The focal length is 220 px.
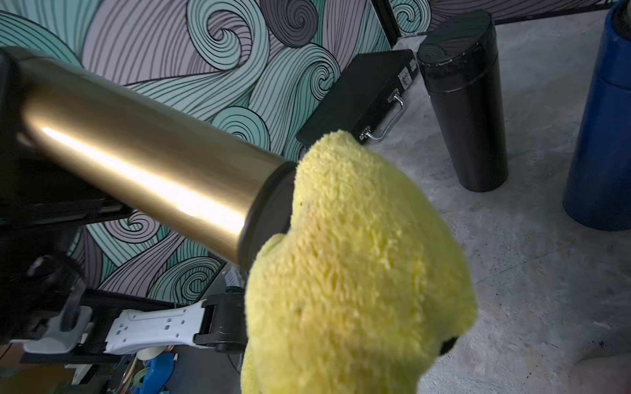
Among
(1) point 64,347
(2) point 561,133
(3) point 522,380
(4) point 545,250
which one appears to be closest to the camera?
(3) point 522,380

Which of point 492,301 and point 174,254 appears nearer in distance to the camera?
point 492,301

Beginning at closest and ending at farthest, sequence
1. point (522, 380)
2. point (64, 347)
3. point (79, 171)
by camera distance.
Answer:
1. point (79, 171)
2. point (522, 380)
3. point (64, 347)

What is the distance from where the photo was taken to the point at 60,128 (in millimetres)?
125

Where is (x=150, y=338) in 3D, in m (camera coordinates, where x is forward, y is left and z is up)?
(0.357, 0.277, -0.216)

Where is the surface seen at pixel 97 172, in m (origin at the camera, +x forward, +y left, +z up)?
(0.124, 0.126, 0.011)

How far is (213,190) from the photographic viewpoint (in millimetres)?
101

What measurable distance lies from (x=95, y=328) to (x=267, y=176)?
20.43 inches

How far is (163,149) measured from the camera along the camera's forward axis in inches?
4.37

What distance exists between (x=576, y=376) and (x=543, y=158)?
243 millimetres

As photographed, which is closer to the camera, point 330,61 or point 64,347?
point 64,347

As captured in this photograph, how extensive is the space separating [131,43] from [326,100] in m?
0.436

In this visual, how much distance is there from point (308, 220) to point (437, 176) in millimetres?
402

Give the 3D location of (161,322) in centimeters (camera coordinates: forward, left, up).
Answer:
(36.4, 26.2, -19.7)

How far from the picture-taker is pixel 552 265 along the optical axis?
0.260 meters

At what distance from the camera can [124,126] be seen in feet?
0.387

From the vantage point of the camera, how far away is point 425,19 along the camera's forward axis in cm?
61.2

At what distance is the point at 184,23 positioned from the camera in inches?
17.75

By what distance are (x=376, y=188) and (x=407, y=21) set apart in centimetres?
80.2

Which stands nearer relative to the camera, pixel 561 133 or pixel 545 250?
pixel 545 250

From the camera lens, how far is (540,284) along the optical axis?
0.258 meters

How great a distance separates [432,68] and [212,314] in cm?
43.0

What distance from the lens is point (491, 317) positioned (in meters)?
0.270
